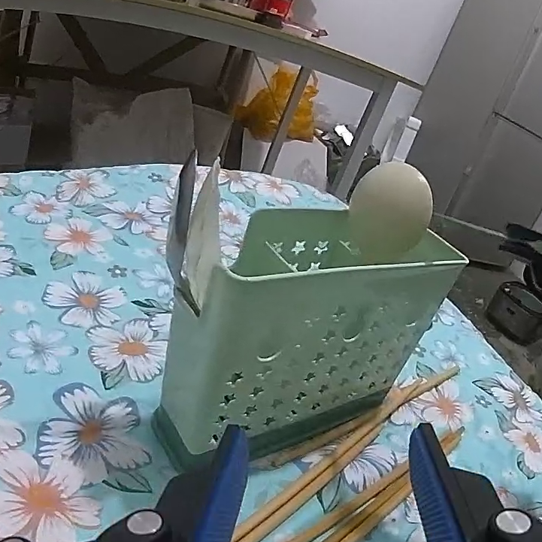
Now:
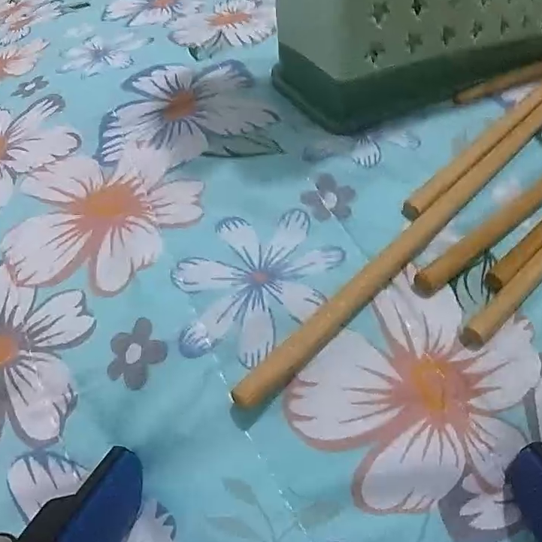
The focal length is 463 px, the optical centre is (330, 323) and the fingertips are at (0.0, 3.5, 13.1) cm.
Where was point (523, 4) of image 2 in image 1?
[333, 390]
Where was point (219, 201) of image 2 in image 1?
[110, 518]
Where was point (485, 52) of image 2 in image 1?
[299, 424]
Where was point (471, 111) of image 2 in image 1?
[279, 472]
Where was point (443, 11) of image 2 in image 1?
[267, 410]
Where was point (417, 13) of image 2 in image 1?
[248, 415]
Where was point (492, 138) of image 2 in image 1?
[284, 498]
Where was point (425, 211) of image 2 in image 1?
out of view
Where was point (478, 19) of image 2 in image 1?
[294, 408]
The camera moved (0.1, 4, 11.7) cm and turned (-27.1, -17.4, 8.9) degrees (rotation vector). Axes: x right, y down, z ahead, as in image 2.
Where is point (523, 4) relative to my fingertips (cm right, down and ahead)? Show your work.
Same point in image 1: (333, 390)
Lens distortion: too large to triangulate
Estimated depth ≈ 15.6 cm
Right of the camera ≈ 8.6 cm
Down from the camera ≈ -14.2 cm
From the fingertips = (right, down, depth) - fingertips = (8.6, -14.2, 15.6) - (0.0, 3.5, 13.1) = (8.6, -17.7, 2.5) cm
Is that point where the fingertips would close? no
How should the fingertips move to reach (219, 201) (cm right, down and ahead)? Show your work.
Same point in image 1: (110, 518)
Lens distortion: too large to triangulate
Estimated depth ≈ 14.0 cm
Right of the camera ≈ -3.5 cm
Down from the camera ≈ -3.9 cm
From the fingertips = (right, down, depth) - fingertips = (-3.5, -3.9, 14.0) - (0.0, 3.5, 13.1) = (-3.5, -7.4, 0.9) cm
Is that point where the fingertips would close? no
